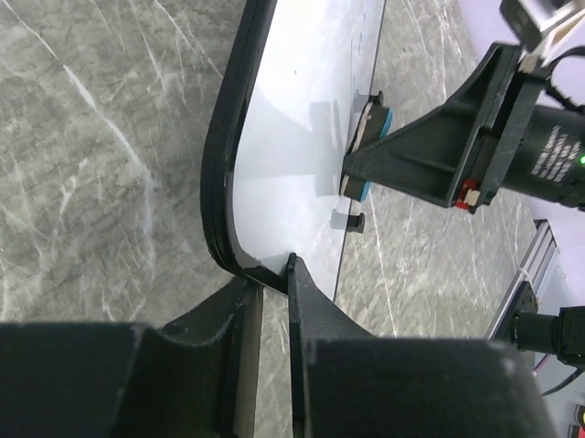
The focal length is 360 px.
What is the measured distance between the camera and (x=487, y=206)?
60.8 cm

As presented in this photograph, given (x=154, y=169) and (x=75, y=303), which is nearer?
(x=75, y=303)

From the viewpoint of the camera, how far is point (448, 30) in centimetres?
58.4

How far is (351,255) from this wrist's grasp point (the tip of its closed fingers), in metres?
0.258

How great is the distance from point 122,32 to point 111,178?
0.115 m

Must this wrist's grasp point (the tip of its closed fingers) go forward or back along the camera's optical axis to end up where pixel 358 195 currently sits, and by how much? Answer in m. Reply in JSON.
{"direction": "forward", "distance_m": 0.125}

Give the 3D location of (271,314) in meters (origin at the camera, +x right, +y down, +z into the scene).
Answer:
(-0.018, 0.085, 0.327)

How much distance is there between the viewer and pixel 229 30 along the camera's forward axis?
1.082 ft

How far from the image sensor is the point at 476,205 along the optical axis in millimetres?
226

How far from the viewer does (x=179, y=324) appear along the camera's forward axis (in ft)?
0.259

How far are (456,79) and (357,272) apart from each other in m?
0.398

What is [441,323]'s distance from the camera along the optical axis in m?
0.492

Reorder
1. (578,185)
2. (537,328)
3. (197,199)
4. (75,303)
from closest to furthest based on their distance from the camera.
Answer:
(578,185) → (75,303) → (197,199) → (537,328)

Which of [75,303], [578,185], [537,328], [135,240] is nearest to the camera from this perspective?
[578,185]

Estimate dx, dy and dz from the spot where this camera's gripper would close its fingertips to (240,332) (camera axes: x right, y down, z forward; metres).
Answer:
(-0.005, 0.007, -0.070)

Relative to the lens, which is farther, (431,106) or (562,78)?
(562,78)

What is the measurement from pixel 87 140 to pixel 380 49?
0.381 m

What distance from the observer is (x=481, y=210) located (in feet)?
1.943

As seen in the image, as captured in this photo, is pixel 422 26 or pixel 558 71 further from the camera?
pixel 558 71

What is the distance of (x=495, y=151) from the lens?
0.214 metres

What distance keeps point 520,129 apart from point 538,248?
2.120 ft

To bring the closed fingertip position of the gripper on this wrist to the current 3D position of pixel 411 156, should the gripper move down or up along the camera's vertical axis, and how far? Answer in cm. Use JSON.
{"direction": "up", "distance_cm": 6.2}

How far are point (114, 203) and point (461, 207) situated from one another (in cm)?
24.3

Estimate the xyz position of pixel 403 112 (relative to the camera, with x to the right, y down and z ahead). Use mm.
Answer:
(153, -148, 484)

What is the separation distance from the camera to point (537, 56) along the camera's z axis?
0.198m

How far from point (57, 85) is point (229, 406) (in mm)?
263

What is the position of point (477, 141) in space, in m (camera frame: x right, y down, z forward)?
(0.117, -0.050, 0.223)
